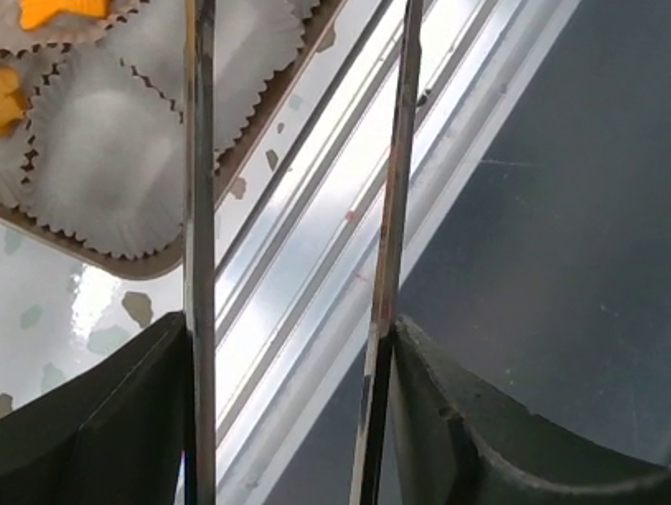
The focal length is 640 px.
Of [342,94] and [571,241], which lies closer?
[342,94]

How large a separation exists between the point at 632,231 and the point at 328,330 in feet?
0.647

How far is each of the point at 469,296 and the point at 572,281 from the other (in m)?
0.071

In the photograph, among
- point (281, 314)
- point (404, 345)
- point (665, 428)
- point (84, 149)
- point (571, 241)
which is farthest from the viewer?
point (665, 428)

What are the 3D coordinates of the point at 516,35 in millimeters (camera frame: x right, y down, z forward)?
(92, -111, 323)

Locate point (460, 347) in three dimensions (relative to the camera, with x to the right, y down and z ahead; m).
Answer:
(0.070, 0.053, 0.366)

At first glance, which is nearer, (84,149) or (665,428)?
(84,149)

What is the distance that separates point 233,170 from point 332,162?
0.070 meters

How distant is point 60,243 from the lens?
226mm

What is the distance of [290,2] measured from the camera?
265 mm

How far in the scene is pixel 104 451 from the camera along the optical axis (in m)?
0.085

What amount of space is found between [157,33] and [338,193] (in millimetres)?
114

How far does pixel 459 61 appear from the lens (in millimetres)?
316

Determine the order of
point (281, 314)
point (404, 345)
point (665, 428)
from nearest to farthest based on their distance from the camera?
point (404, 345) → point (281, 314) → point (665, 428)

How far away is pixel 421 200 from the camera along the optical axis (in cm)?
33.0

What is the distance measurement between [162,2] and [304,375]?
192 millimetres

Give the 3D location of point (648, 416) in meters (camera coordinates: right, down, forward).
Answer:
(0.213, 0.111, 0.445)

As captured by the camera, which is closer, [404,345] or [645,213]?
[404,345]

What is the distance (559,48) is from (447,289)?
0.460ft

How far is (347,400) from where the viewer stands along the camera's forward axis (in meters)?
0.349

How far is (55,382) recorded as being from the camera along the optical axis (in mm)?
292

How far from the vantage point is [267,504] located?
0.351 m

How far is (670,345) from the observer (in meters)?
0.431
